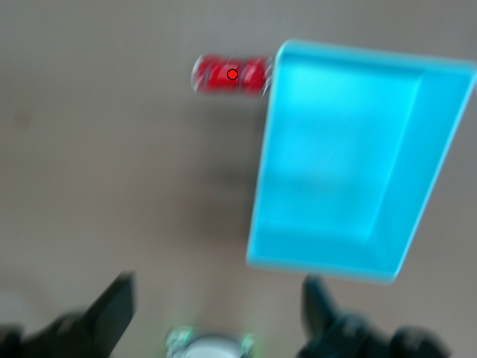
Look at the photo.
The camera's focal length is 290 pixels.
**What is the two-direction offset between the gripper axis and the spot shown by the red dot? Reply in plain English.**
1 mm to the right and 182 mm up, roughly.

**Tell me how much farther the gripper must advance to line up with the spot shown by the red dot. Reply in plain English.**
Close to 278 mm.

